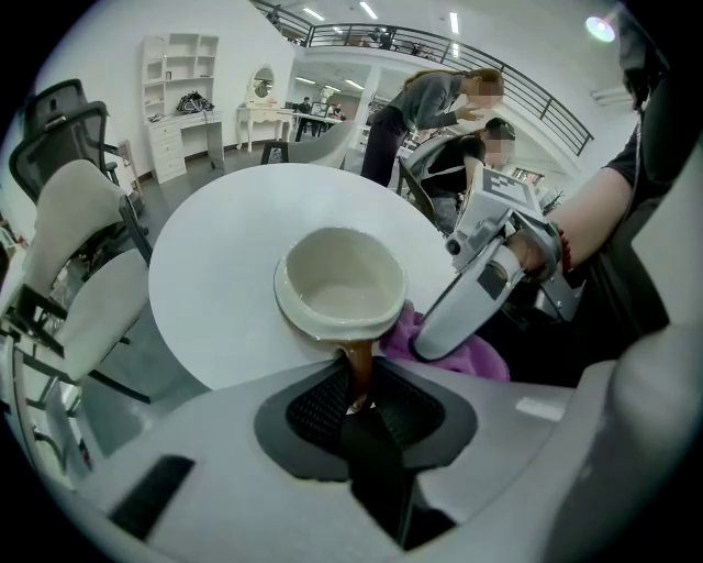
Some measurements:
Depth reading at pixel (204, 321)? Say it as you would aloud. Twelve centimetres.
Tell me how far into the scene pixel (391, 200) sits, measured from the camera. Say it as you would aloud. Thirty-seven centimetres.
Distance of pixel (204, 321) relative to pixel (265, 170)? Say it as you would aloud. Thirty-two centimetres.
